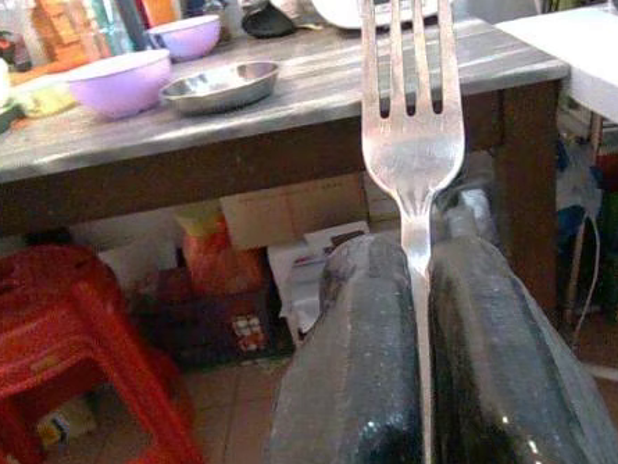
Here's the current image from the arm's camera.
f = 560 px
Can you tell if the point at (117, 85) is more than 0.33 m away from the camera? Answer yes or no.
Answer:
Yes
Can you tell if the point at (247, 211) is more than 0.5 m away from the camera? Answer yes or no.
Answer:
Yes
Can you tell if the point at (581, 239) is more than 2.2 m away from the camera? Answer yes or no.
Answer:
No
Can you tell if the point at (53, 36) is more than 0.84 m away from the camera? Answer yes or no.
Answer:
Yes
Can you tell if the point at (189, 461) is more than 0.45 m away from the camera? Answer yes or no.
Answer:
Yes
